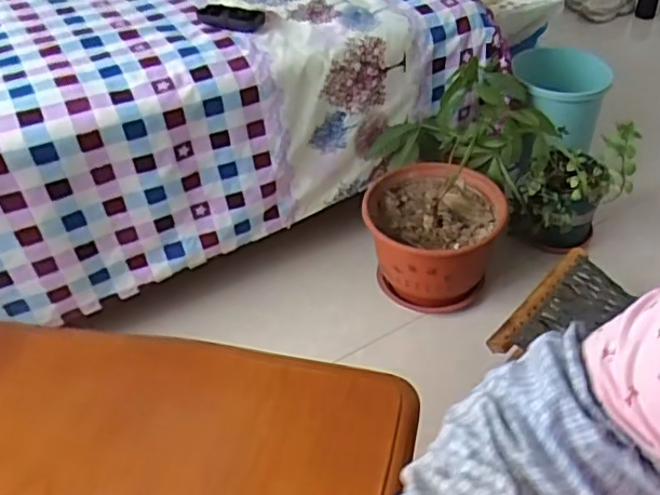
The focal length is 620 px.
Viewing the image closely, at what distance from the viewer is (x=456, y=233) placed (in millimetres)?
1100

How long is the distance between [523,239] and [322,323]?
44.4 cm

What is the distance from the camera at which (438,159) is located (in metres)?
1.248

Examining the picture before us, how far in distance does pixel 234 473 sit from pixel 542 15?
4.022 ft

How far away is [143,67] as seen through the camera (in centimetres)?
98.7

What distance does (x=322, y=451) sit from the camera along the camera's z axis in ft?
1.661

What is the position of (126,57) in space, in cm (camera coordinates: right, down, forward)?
(-30.2, -29.0, 100.6)

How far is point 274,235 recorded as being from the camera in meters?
1.195

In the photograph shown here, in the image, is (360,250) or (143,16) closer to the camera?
(143,16)

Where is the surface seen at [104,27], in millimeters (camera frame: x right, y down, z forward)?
(-364, -364, 1096)

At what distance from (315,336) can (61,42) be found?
677mm

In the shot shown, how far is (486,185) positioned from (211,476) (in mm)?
805

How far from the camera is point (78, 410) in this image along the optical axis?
552 millimetres

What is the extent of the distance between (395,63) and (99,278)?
23.79 inches

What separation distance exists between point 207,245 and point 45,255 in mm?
241

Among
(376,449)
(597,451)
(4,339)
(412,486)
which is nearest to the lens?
(597,451)

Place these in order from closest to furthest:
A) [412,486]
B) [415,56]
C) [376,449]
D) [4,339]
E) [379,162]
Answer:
[412,486], [376,449], [4,339], [415,56], [379,162]

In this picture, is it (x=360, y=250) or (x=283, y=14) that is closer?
(x=283, y=14)

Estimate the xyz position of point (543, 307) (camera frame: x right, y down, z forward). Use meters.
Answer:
(0.339, 0.096, 0.951)

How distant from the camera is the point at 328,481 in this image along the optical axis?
487 millimetres

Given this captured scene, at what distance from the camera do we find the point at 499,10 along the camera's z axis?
1.398m

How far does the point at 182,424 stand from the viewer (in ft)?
1.774

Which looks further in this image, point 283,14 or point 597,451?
point 283,14
